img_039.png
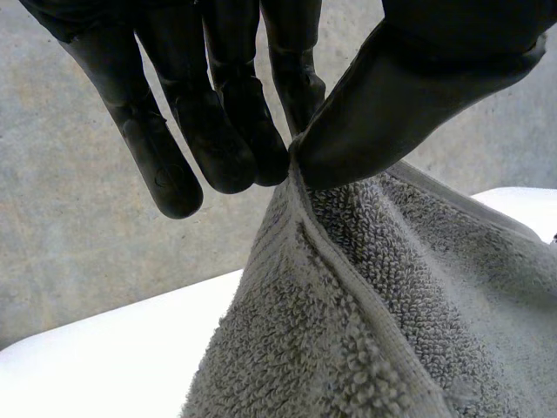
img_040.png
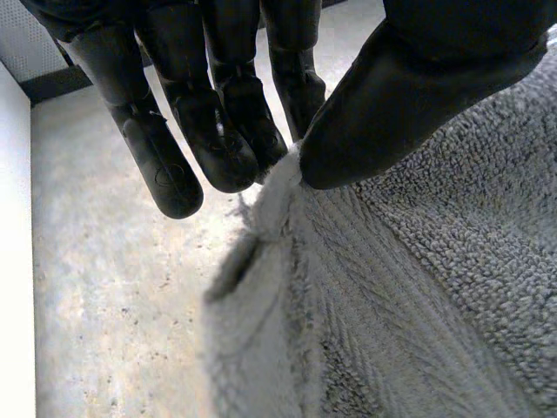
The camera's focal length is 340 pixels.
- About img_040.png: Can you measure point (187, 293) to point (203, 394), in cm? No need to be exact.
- 17 cm.
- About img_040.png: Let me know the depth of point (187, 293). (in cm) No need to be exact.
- 59 cm.
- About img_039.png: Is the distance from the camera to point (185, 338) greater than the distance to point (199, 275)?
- No.
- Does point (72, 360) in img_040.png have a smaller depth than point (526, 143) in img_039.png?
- Yes.
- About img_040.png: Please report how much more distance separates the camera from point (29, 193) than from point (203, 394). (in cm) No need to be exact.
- 29 cm.
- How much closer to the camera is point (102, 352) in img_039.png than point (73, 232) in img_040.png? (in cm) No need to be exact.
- 20 cm.
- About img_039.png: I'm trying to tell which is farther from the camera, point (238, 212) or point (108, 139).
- Point (238, 212).
